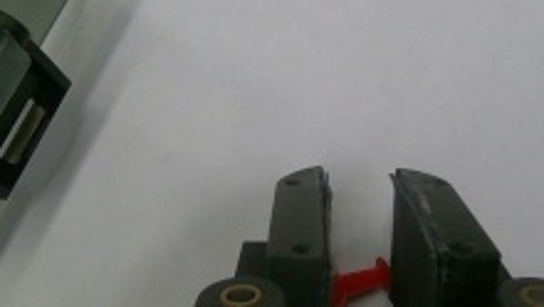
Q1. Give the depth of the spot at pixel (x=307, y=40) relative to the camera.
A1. Somewhere near 4.8 in.

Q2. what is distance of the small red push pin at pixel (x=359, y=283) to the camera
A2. About 4.1 in.

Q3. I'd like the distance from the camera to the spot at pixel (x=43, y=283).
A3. Approximately 4.1 in.

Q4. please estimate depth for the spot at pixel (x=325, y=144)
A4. Estimated at 4.6 in.

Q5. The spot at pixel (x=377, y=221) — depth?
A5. 4.4 in from the camera.

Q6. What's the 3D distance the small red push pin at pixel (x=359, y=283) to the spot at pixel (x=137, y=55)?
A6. Roughly 2.7 in.

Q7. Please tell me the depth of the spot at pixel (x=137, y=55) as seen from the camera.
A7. Close to 4.7 in.

